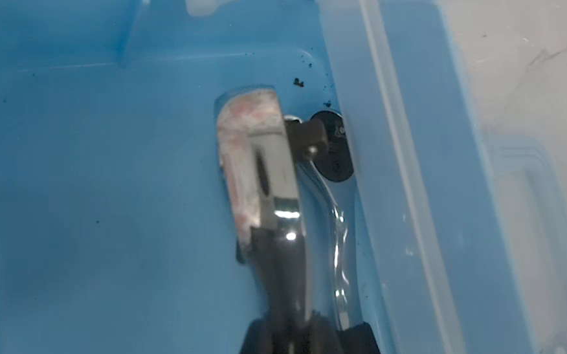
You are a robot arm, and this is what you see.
point (559, 84) observed depth:
28.8 centimeters.
nearer to lens (point (147, 265) / point (263, 135)):
Point (263, 135).
estimated depth of point (202, 83):
17.6 centimeters.
closest to lens, point (519, 112) or point (153, 118):
Point (153, 118).
point (183, 344) depth from viewpoint:
16.7 centimeters.
point-to-point distance point (559, 84)–point (263, 135):
28.4 centimeters.
Euclidean distance point (519, 112) to point (202, 83):
20.2 centimeters.
